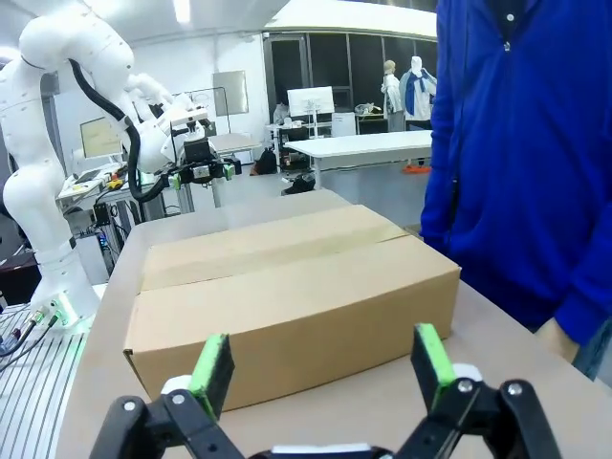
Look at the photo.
Operator: What's the camera depth reading for the point at (125, 124) (inches)? Number only.
Robot: 25.5
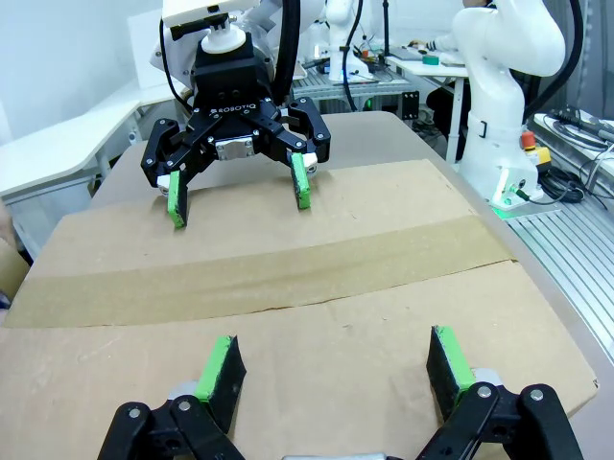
Operator: What's the camera depth reading for the point at (128, 406) (inches)? Number only.
Robot: 3.4
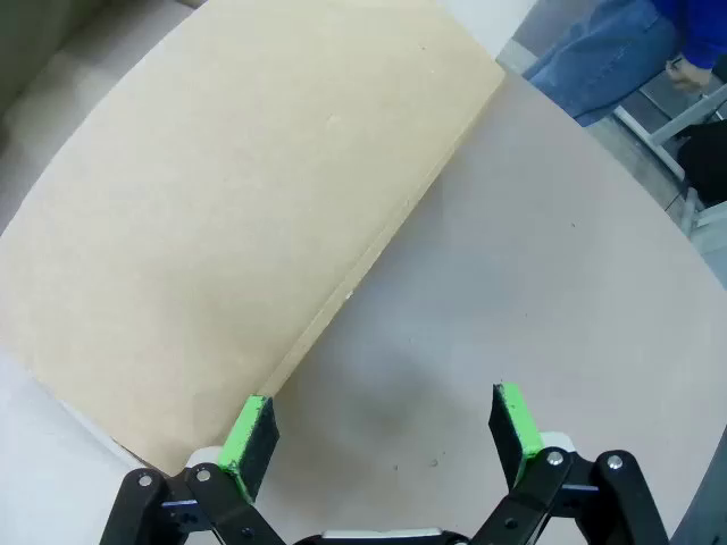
Operator: What's the camera depth reading for the point at (439, 43) (inches)? Number only.
Robot: 6.4
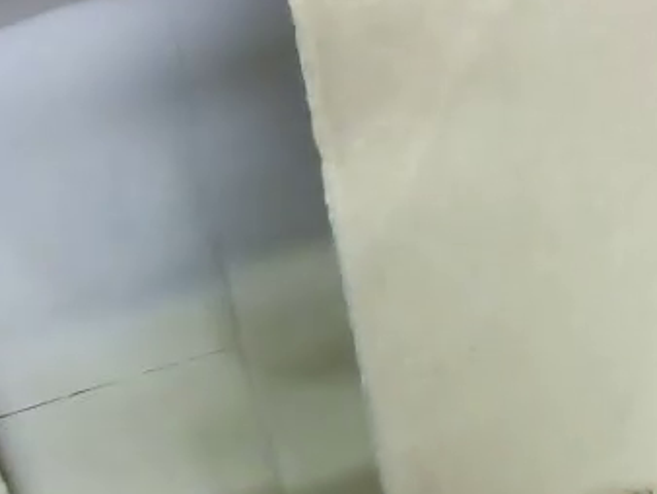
Operator: What's the camera depth reading for the point at (438, 146) (inches)? Number only.
Robot: 3.9
